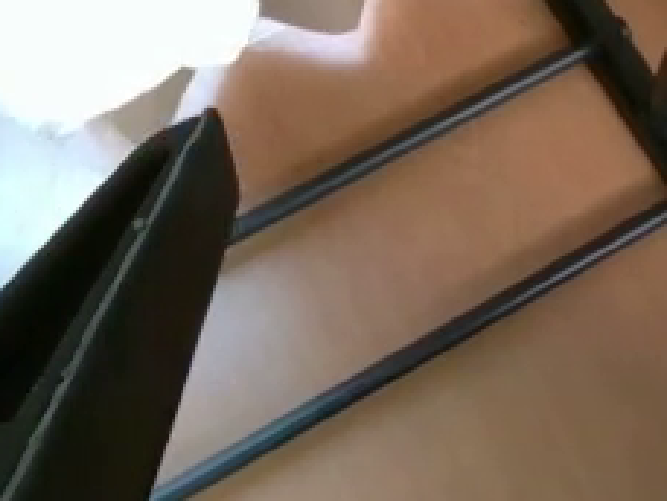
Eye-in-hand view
Input: how far away is the surface at (648, 222) from the camera in this shot
Measure in inches. Format: JSON
Output: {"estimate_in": 29.1}
Input: Checking: how far is the surface at (589, 222) from the surface at (397, 62), in inches? Format: JSON
Output: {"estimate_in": 8.9}
Input: Find the depth of the surface at (397, 62). Measure in inches. Format: JSON
Output: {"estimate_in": 33.2}
Input: How far away from the viewer does the surface at (380, 117) sit, in inches? Format: JSON
Output: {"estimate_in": 32.6}
Input: Looking at this photo, what's the depth of the surface at (589, 222), in inches? Format: JSON
Output: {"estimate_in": 30.3}
Input: Quick one: depth of the surface at (595, 307), in inches? Format: JSON
Output: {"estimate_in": 29.5}
Input: Less than 20 inches between the lens and the surface at (286, 158)? Format: JSON
Output: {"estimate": false}
